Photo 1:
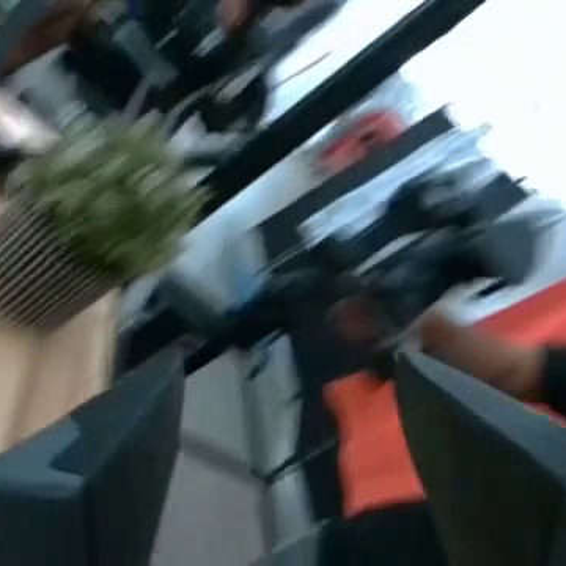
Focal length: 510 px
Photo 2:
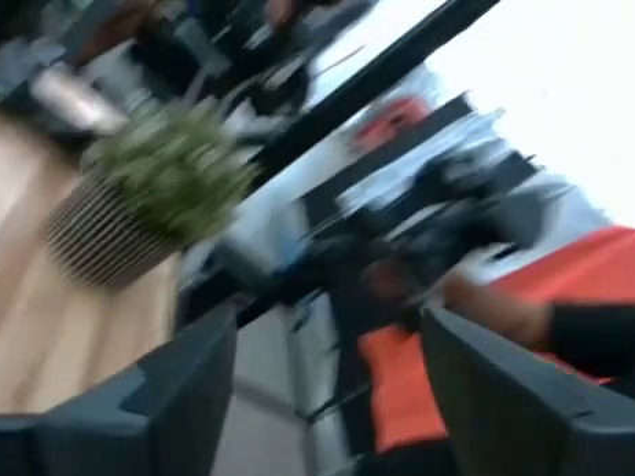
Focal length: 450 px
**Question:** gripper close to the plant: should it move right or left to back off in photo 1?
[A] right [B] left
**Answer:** A

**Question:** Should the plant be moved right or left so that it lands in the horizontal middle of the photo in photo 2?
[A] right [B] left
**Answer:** A

